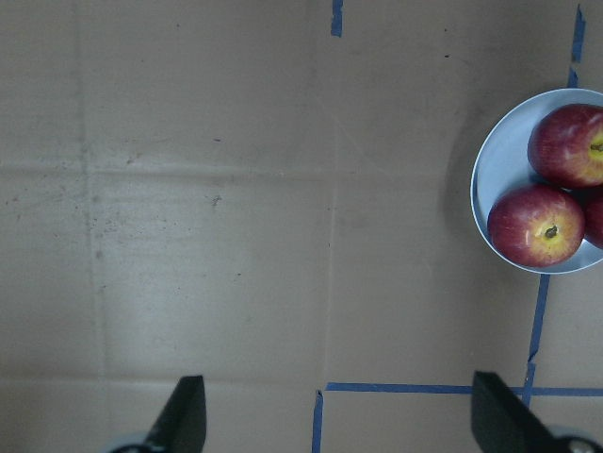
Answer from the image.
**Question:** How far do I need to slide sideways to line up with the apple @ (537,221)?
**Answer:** 19.6 centimetres right

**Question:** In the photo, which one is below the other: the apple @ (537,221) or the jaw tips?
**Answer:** the jaw tips

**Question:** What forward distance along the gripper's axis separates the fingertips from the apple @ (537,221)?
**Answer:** approx. 23.2 centimetres

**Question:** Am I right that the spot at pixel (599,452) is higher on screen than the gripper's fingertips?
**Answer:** no

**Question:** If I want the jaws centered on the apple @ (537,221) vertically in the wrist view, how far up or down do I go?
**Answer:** 4.2 centimetres up

